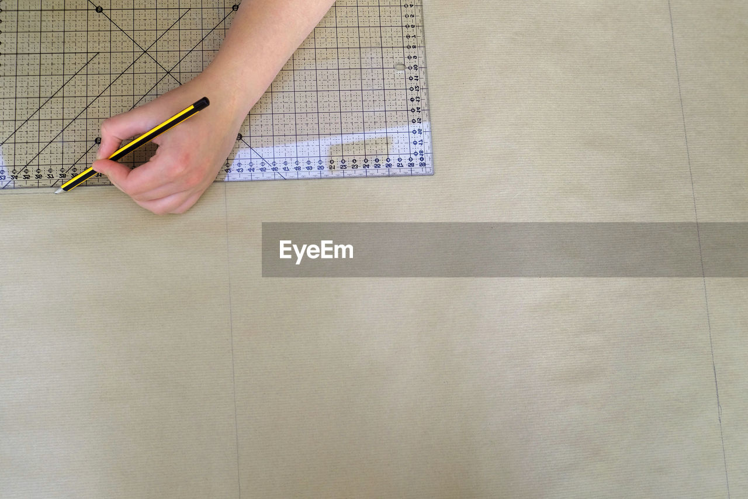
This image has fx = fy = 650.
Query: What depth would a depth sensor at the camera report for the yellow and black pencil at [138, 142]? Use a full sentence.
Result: From the viewpoint of this photo, the yellow and black pencil at [138, 142] is 0.545 m away.
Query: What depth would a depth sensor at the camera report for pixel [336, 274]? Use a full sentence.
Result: From the viewpoint of this photo, pixel [336, 274] is 0.606 m away.
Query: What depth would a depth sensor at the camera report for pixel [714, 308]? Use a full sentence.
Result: From the viewpoint of this photo, pixel [714, 308] is 0.630 m away.
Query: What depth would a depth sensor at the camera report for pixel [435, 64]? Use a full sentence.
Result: From the viewpoint of this photo, pixel [435, 64] is 0.646 m away.
